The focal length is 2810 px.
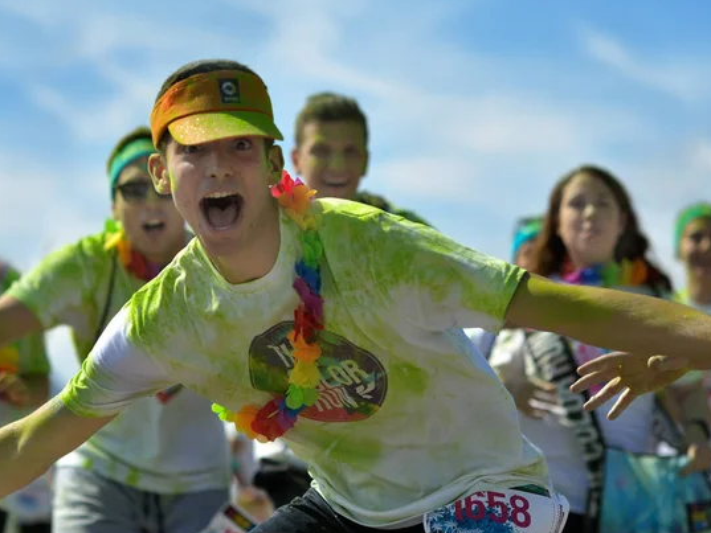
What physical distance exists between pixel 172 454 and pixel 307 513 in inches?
135

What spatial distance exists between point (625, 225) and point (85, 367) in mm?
5372

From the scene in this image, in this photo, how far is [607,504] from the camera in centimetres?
1139

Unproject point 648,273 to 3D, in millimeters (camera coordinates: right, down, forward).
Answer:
(1333, 30, 12783)

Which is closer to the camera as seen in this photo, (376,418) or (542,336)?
(376,418)

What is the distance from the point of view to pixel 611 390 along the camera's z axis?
7.54m

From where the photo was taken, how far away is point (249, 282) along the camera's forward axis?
25.3 feet

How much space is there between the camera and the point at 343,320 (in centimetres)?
761

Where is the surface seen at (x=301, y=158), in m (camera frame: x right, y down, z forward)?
(-0.24, -0.49, 12.66)

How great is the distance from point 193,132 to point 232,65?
403 mm

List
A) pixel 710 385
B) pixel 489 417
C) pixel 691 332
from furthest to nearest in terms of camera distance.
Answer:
pixel 710 385
pixel 489 417
pixel 691 332

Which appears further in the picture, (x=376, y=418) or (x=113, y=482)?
(x=113, y=482)

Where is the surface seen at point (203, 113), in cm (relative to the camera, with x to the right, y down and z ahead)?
(-42, -43, 781)

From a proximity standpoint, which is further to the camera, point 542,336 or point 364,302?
point 542,336

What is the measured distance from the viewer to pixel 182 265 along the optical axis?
314 inches

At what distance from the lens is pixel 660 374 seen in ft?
24.4

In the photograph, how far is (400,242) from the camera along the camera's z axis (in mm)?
7399

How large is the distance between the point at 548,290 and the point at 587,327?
0.18 m

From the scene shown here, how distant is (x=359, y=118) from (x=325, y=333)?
504 cm

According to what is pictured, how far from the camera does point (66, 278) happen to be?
11.4 m

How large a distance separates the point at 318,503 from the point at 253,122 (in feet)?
3.90

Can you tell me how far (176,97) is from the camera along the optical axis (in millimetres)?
7956

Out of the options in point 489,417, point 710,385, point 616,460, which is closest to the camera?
point 489,417
